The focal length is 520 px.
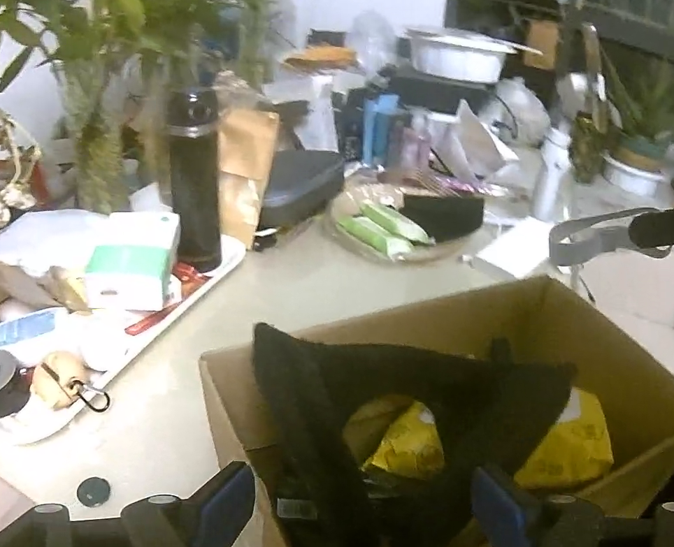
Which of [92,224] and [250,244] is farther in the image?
[250,244]

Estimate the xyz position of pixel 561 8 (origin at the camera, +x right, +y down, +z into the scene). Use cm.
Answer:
(65.8, -83.8, 132.9)

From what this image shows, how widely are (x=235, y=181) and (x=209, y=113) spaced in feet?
0.52

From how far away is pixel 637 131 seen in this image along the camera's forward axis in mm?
1660

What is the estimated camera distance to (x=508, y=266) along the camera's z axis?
715mm

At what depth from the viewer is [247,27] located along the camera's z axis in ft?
3.17

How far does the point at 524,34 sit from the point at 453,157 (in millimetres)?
792

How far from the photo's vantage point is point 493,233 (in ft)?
2.71

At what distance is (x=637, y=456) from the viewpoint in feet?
0.98

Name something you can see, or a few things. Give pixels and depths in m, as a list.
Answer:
- cardboard box [635,378]: 0.305 m

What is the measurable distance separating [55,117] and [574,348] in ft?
4.00

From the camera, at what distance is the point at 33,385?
0.44 m

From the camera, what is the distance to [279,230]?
0.80 metres

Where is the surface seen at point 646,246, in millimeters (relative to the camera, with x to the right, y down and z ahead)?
(165, -20, 244)

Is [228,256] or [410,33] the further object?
[410,33]

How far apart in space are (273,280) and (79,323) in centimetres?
27.7

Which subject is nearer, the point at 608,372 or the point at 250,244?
the point at 608,372

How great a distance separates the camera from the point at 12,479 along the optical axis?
37.9cm
